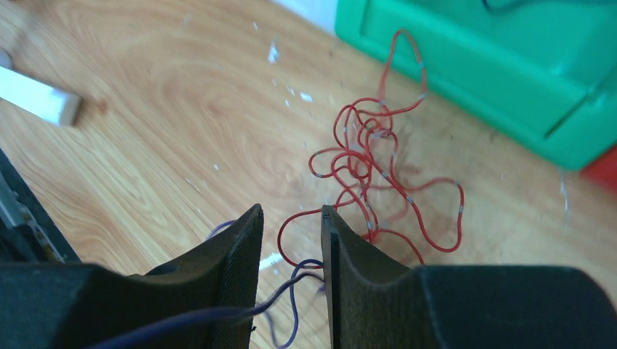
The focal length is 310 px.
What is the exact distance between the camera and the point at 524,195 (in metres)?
0.144

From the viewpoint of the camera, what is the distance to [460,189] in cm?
15.5

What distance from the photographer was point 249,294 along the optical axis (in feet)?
0.351

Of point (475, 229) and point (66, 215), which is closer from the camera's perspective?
point (475, 229)

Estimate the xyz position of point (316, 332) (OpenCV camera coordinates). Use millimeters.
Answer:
(6, 89, 173)

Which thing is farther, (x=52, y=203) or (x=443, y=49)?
(x=52, y=203)

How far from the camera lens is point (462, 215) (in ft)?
0.503

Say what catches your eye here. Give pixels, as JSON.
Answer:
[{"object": "purple cable", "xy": [291, 291]}]

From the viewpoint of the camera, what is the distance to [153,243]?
23.2 centimetres

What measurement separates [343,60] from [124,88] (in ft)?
0.645

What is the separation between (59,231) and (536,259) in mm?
361

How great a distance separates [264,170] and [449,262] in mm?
118

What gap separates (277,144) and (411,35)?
10.1 centimetres

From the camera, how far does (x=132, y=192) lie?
24.8cm

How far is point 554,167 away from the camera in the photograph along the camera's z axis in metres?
0.141

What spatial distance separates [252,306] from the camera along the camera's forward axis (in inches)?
4.39

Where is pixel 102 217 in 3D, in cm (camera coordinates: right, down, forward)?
(-16.9, 3.7, 25.8)
